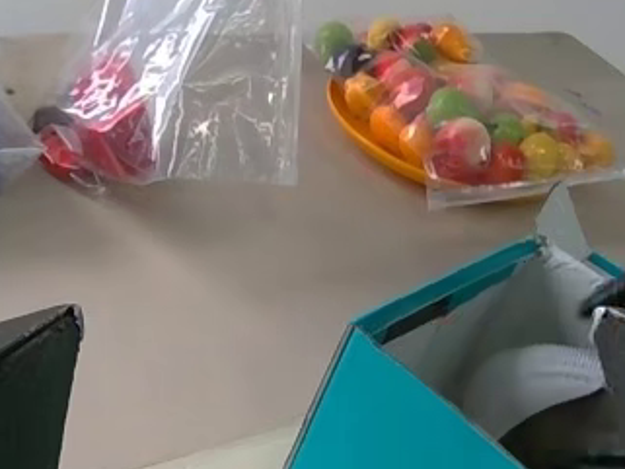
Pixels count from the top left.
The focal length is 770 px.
The image puts pixel <563, 172> at a depth of 53.0cm.
The distance from the camera to pixel <339, 125> comes out to 59.5cm.
The camera is separated from pixel <333, 253> by 45.0cm.
